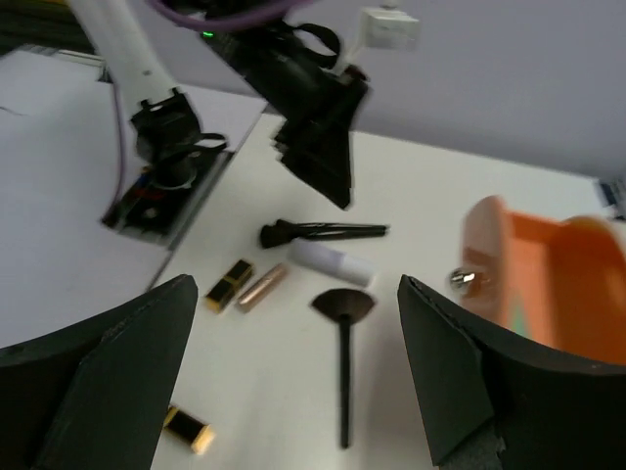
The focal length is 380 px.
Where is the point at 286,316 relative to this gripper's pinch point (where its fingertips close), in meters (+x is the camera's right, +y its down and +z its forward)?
(-0.028, 0.078, 0.329)

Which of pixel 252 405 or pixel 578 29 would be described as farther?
pixel 578 29

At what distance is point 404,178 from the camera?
674 millimetres

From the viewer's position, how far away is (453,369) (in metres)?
0.094

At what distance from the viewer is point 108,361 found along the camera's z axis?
3.36 inches

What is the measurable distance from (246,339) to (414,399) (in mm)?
202

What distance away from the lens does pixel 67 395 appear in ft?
0.234

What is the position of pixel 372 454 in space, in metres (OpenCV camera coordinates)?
(0.059, 0.215, 0.382)

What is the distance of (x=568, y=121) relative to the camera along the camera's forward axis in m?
0.704

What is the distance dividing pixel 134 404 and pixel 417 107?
2.487 ft

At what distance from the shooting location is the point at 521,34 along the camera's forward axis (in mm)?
620

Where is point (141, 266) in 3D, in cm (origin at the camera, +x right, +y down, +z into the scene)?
(-22.8, 3.4, 50.5)

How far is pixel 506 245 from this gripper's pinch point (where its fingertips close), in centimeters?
16.8

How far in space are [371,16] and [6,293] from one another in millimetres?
514

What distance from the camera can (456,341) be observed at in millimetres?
93

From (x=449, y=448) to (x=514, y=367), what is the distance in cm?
4.3

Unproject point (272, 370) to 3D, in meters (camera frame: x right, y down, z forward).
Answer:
(-0.046, 0.146, 0.432)

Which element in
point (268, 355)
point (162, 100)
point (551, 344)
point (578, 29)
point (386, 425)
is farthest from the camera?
point (578, 29)

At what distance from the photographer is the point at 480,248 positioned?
29.1 cm

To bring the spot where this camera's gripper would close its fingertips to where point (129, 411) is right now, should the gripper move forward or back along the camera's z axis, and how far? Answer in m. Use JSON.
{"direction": "back", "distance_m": 0.054}

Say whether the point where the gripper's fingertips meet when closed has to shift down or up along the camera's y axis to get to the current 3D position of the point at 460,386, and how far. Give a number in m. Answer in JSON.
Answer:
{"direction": "down", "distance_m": 0.018}

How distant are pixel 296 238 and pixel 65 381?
0.488 m

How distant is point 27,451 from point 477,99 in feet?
2.613

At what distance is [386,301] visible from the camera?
0.504 metres

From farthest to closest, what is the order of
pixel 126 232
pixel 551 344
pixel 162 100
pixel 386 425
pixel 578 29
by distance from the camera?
pixel 578 29 → pixel 126 232 → pixel 162 100 → pixel 386 425 → pixel 551 344

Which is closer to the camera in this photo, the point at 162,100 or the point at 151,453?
the point at 151,453

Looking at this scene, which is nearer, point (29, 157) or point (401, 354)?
point (401, 354)
